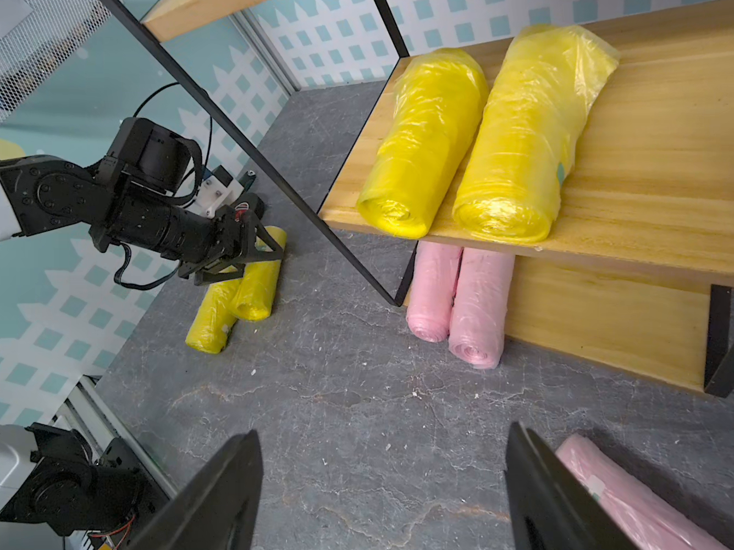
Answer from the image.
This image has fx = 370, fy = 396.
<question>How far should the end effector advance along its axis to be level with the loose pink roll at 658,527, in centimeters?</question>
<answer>About 7.2cm along the axis.</answer>
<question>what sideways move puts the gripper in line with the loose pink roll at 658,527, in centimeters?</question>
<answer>Looks like 17.3cm to the right.</answer>
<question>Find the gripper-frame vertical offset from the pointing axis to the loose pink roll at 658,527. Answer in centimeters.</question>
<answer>It's 15.6cm down in the gripper's frame.</answer>
